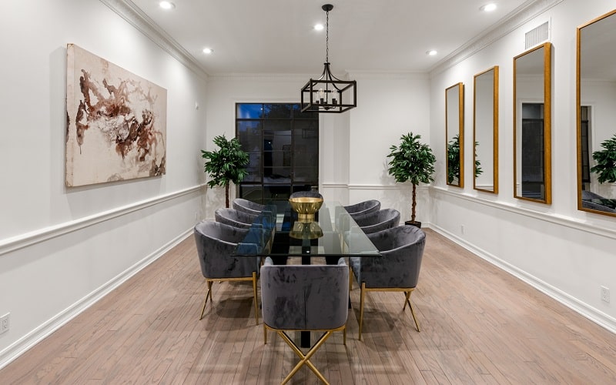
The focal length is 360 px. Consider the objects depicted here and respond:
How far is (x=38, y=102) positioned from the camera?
268 centimetres

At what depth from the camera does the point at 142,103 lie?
4297mm

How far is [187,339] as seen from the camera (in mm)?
2715

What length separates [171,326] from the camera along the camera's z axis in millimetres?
2932

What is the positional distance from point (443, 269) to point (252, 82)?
513cm

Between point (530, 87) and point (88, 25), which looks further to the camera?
point (530, 87)

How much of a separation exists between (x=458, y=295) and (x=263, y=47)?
441 cm

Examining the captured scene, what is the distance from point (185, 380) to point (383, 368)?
1.26 m

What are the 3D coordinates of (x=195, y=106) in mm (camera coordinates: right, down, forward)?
(-2043, -1555, 6457)

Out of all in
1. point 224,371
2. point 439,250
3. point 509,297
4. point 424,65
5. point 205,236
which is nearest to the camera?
point 224,371

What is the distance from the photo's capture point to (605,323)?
2945 mm

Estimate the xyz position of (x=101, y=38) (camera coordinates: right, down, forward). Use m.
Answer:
(-2.01, -1.49, 3.47)

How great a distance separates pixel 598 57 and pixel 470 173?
2.51 m

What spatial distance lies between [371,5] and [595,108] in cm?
244

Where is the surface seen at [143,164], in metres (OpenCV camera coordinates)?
(-2.00, -0.34, 4.34)

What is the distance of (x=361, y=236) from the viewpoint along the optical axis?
289 centimetres

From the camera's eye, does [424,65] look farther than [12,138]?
Yes

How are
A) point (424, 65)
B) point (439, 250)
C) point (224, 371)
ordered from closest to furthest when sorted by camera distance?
point (224, 371), point (439, 250), point (424, 65)

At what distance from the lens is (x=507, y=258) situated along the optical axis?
444 cm

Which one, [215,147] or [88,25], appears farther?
[215,147]

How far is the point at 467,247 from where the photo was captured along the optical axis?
550 centimetres

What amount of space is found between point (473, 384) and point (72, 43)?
398 centimetres

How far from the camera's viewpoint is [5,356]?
7.75 ft
